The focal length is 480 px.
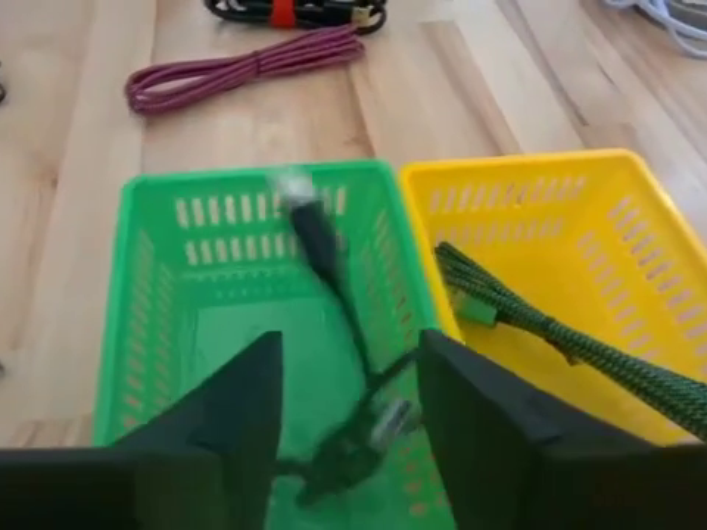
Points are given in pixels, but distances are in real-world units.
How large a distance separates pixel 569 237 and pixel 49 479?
0.260 metres

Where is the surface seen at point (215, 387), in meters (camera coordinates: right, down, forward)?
(-0.021, 0.019, 0.072)

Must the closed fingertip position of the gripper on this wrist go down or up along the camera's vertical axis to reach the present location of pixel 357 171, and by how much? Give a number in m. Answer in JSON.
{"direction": "up", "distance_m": 0.059}

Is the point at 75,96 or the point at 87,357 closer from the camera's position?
the point at 87,357

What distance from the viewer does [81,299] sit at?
217 mm

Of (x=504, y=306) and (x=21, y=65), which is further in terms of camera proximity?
(x=21, y=65)

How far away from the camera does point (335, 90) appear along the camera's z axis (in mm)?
321

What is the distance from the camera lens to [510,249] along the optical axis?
254 millimetres

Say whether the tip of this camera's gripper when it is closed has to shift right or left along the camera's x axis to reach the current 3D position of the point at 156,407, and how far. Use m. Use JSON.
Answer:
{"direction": "left", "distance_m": 0.074}

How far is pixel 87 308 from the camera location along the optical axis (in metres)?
0.215

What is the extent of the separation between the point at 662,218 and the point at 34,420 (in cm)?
27.6

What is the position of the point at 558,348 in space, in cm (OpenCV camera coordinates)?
(8.5, 3.5, 20.6)

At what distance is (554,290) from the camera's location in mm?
249

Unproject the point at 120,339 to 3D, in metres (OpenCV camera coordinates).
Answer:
(-0.077, 0.024, 0.150)

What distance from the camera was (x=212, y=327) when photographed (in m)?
0.215

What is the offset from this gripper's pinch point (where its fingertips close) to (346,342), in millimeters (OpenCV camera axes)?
(-4, 16, 110)

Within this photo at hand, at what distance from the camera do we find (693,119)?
0.339 metres

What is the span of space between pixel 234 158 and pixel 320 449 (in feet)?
0.569

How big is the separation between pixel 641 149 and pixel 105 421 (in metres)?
0.335

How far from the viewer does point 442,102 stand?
0.325 metres

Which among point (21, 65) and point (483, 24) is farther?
point (483, 24)

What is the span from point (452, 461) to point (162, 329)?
0.477 feet

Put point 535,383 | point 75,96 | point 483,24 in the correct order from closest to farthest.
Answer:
point 535,383 < point 75,96 < point 483,24

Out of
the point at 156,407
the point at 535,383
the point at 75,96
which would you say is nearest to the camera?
the point at 156,407

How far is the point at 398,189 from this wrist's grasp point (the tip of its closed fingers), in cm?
10.4

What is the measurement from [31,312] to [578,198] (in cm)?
26.7

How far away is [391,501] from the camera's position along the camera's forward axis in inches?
7.07
